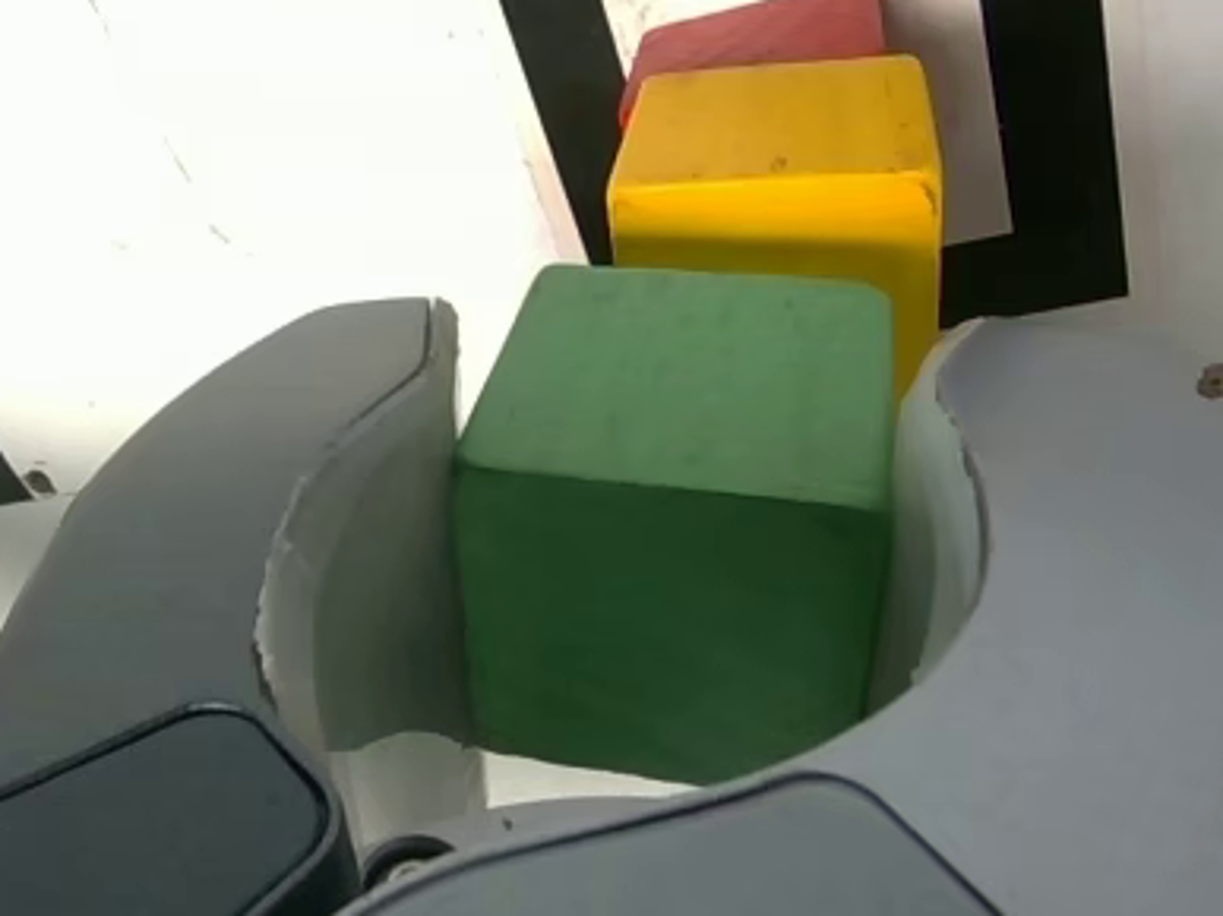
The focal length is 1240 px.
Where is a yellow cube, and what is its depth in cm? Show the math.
Location: (785, 165)
Endpoints: (611, 224), (940, 224)
Apparent size = 940 − 611 = 329 px
True size ≈ 3.9 cm
Depth = focal length × true size ÷ apparent size = 1240 × 3.9 ÷ 329 = 14.7 cm
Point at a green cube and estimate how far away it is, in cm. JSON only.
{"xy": [671, 513], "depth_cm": 10.9}
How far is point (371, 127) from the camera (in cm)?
24.6
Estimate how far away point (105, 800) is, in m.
0.07
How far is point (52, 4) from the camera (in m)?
0.25
